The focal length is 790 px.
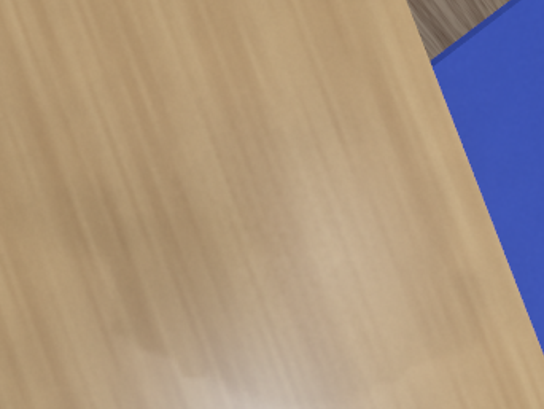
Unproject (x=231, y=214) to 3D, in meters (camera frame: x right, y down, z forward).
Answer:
(-0.011, 0.003, 0.224)

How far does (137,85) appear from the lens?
0.225m

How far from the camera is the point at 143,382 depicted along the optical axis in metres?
0.220

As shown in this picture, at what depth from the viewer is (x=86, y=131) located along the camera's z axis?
0.224 m

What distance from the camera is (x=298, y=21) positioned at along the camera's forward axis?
0.227 m

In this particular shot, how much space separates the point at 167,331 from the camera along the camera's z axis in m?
0.221

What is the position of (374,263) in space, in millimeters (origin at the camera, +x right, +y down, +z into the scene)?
(29, 17, 224)

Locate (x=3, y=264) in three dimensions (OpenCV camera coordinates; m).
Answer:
(-0.075, 0.017, 0.221)

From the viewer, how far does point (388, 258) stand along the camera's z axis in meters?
0.224

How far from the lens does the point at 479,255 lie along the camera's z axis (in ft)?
0.739

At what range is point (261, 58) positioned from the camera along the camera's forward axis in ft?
0.743

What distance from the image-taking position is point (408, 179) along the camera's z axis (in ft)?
0.741
